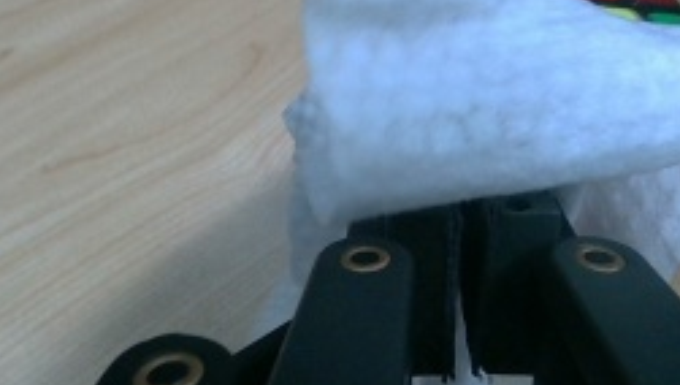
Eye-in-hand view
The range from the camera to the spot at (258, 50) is 10 in.
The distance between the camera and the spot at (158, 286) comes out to 7 in.
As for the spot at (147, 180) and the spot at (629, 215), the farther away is the spot at (147, 180).
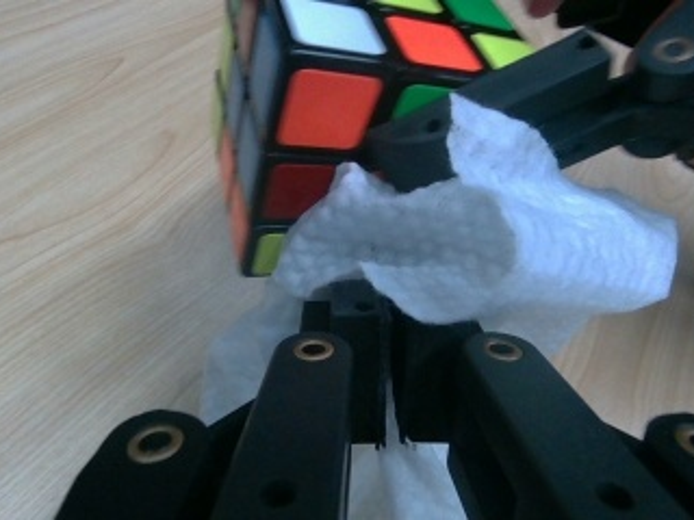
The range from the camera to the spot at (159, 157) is 9 in.
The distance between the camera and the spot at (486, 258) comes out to 3 in.
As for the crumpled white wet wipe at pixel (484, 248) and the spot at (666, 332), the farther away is the spot at (666, 332).
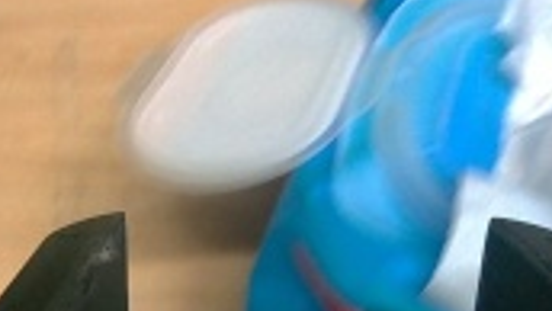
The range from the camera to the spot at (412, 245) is 6 in.
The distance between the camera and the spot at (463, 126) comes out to 7 in.
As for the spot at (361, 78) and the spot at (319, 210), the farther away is the spot at (361, 78).
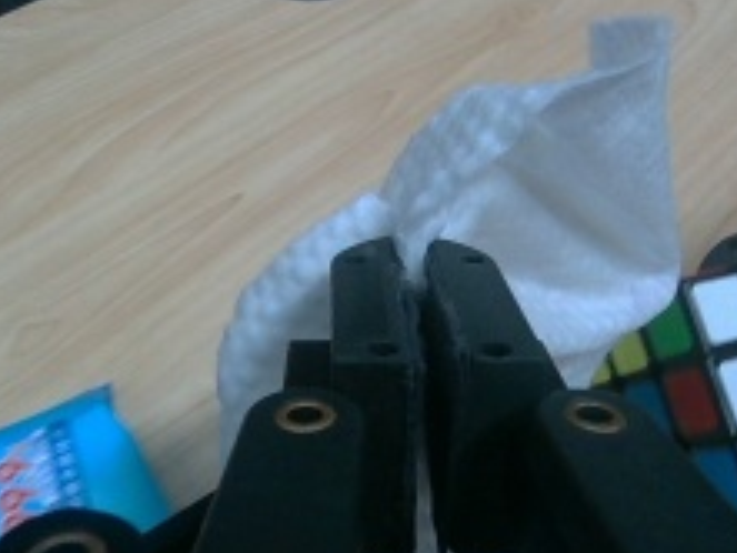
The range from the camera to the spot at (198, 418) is 10 in.
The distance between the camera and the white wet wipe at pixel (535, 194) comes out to 5 in.
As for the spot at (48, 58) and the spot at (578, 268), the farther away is the spot at (48, 58).
